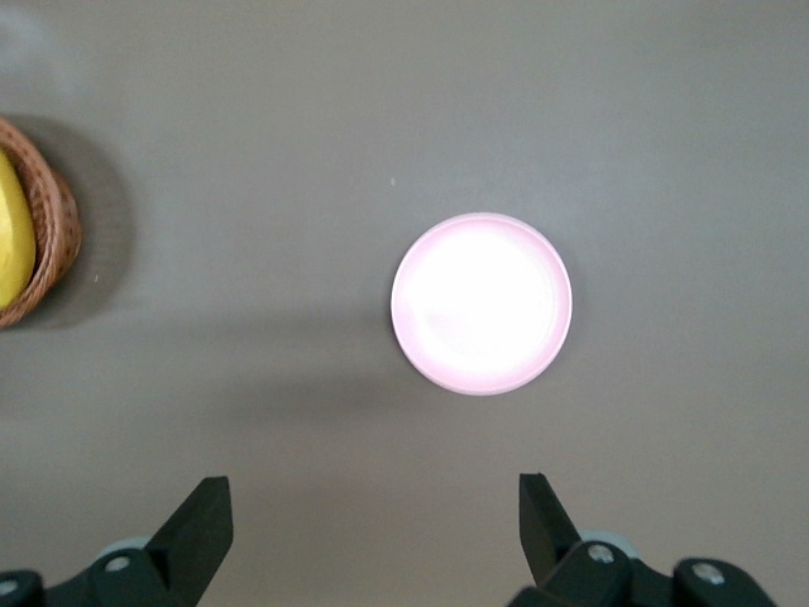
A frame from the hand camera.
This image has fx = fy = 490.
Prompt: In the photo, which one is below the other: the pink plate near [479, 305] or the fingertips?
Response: the fingertips

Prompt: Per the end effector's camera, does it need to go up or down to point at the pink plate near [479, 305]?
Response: up

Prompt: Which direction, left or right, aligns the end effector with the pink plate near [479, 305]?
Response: right

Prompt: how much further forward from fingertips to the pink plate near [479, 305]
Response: 389 mm

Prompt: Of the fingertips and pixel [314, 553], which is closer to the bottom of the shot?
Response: pixel [314, 553]

